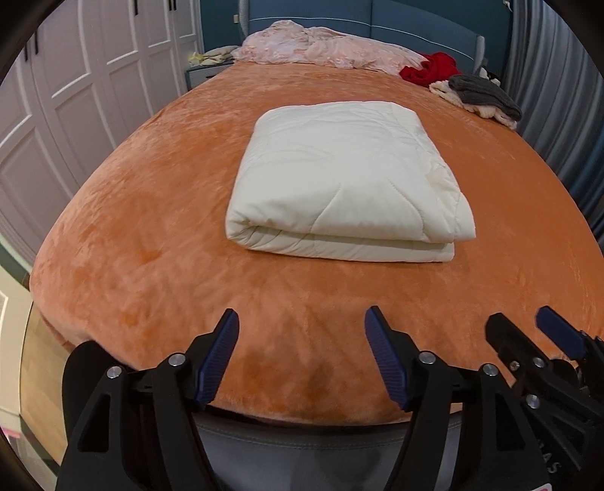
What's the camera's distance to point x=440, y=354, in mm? 190 millimeters.
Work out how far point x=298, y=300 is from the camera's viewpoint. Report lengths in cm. 22.2 centimeters.
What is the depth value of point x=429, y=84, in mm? 889 millimeters.
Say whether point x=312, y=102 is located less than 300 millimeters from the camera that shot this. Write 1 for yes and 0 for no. 0
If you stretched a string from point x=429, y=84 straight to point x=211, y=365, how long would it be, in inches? 57.4 inches.
